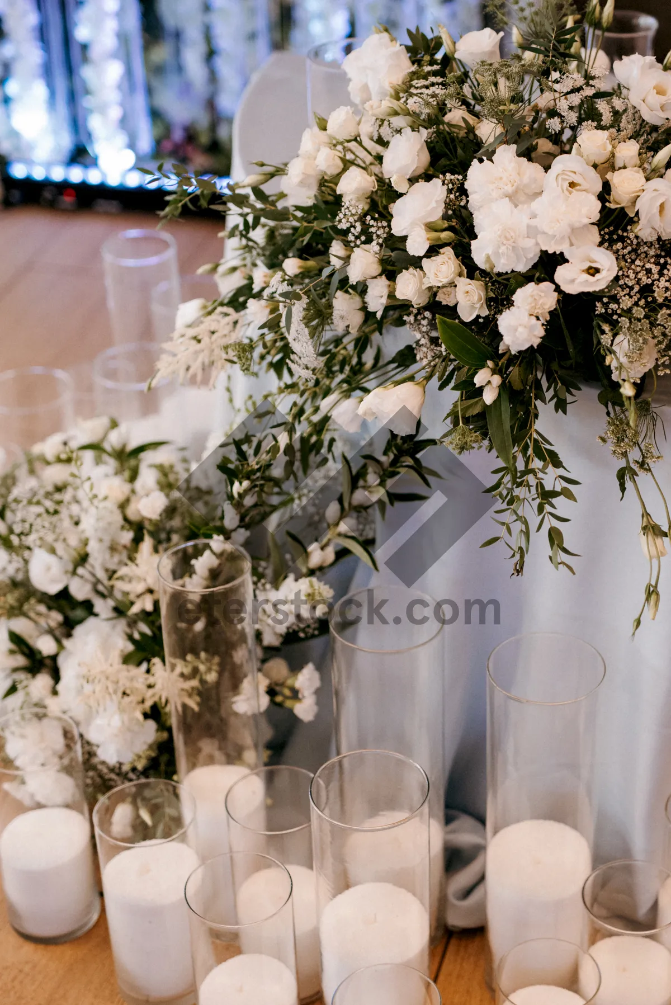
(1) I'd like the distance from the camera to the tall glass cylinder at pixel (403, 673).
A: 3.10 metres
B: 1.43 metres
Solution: B
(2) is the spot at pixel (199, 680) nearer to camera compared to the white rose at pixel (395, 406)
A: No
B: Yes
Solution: A
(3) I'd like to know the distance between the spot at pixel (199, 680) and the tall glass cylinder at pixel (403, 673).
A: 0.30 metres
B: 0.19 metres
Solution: B
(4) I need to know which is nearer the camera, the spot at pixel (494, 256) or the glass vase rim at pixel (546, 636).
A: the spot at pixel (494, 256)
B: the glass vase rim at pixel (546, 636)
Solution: A
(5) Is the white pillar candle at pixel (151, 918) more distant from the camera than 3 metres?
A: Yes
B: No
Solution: B
